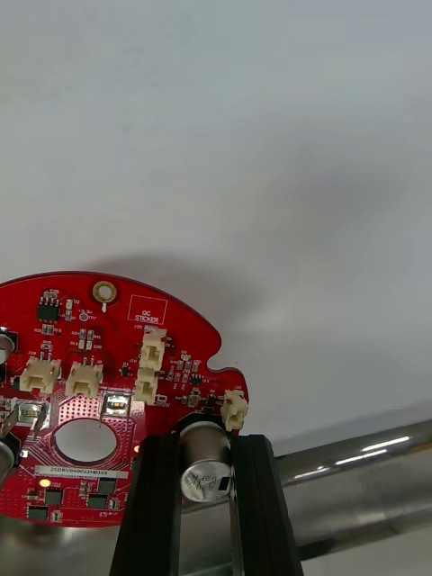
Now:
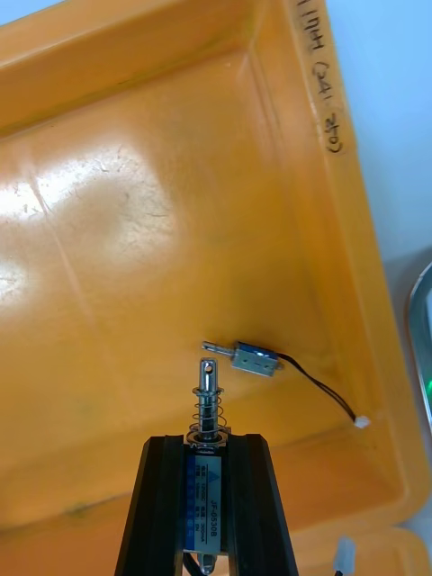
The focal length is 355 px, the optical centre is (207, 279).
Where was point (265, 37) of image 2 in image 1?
out of view
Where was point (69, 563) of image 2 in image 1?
out of view
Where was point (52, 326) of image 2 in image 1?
out of view
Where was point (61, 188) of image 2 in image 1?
out of view
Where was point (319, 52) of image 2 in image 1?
out of view
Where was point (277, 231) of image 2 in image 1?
out of view
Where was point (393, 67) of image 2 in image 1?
out of view
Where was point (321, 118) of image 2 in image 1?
out of view
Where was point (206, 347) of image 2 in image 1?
out of view
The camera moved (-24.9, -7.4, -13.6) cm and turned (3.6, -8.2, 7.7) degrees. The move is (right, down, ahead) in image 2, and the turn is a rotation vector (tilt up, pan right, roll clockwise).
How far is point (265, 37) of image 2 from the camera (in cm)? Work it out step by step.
Match in image 1: out of view, so can't triangulate
Estimated depth ≈ 17.9 cm
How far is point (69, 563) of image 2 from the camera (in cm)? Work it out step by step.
Match in image 1: out of view, so can't triangulate
Estimated depth ≈ 25.0 cm
